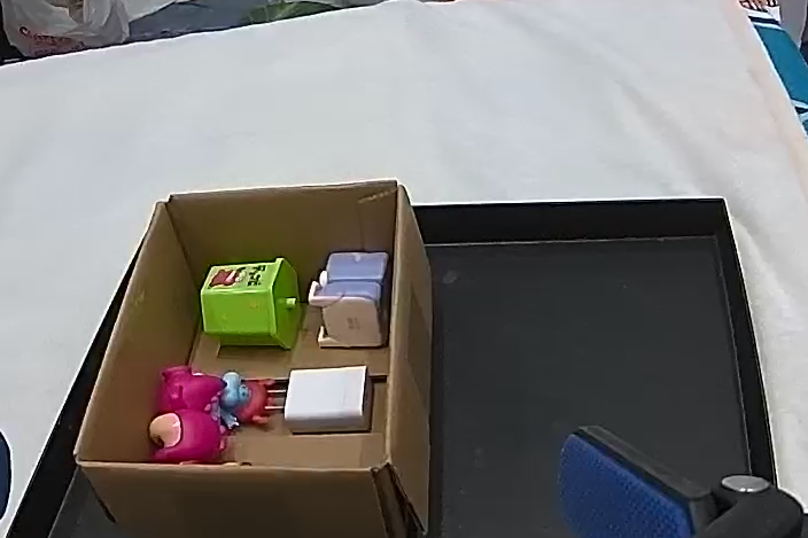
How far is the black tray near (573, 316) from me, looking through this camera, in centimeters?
50.8
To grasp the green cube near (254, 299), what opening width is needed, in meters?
0.060
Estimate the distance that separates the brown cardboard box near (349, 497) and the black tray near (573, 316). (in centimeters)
21.7
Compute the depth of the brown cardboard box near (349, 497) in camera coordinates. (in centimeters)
36.4
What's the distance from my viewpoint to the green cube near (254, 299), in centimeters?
50.4
